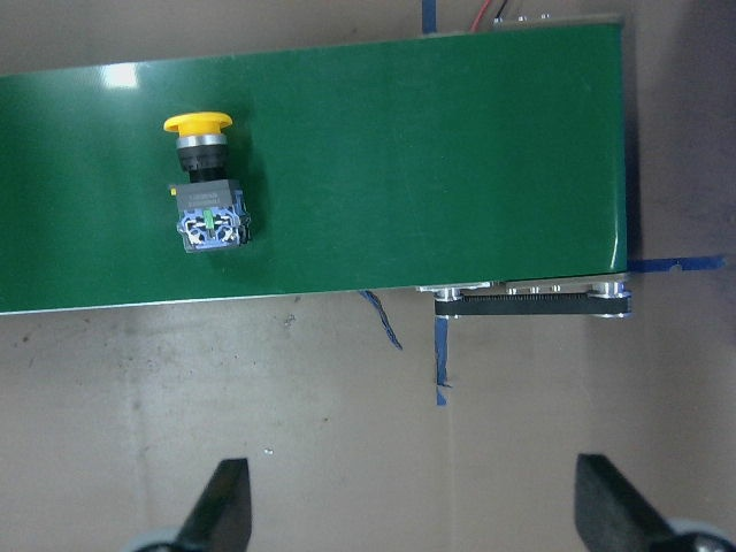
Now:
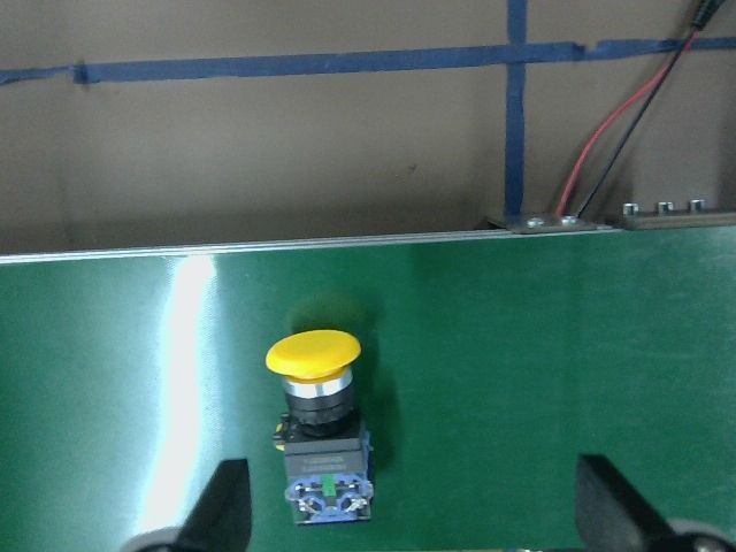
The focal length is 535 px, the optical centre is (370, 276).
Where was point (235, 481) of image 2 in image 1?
on the gripper
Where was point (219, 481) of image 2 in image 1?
on the gripper
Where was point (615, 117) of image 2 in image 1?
out of view
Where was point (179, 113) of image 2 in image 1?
out of view
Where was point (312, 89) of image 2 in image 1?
out of view
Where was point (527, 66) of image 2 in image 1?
out of view
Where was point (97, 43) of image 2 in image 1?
out of view
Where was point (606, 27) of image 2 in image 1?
out of view
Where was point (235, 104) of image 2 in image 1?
out of view
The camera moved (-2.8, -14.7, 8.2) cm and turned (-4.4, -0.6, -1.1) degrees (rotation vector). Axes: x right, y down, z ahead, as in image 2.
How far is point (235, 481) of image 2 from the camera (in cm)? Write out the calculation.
In image 1: it moves with the camera, so can't triangulate
Estimated depth ≈ 13.2 cm
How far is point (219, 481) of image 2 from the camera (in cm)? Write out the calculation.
In image 1: it moves with the camera, so can't triangulate
Estimated depth ≈ 13.1 cm
